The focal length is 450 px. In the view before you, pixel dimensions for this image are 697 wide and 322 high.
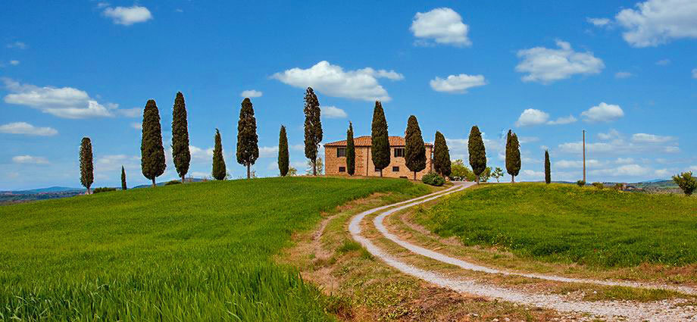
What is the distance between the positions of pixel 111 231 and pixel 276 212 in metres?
11.8

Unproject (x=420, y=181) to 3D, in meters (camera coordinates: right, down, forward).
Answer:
(11.92, 3.37, 74.69)

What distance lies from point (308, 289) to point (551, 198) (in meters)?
32.5

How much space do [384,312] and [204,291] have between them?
4.33 metres

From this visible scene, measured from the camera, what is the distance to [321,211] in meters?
36.4

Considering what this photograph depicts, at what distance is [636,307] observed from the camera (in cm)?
970

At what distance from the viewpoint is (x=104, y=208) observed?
48.3 metres

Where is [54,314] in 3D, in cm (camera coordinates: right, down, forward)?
(-521, 272, 805)

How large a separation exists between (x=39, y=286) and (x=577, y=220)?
81.8 feet

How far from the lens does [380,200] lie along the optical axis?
151 feet

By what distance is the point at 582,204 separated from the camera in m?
33.9

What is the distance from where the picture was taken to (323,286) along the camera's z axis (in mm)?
15477

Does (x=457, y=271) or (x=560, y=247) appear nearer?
(x=457, y=271)

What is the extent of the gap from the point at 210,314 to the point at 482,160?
249 ft

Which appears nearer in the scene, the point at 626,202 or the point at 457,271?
the point at 457,271

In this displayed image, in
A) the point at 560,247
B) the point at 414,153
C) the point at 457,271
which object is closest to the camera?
the point at 457,271

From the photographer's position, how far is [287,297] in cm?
899

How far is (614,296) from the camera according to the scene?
10508mm

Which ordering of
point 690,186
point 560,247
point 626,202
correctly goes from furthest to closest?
1. point 690,186
2. point 626,202
3. point 560,247

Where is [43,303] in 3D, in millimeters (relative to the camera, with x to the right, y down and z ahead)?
(-5769, 2695, 8578)

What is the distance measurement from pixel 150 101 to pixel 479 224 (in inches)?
2376

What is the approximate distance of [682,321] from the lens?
28.3ft

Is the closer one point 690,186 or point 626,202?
point 626,202
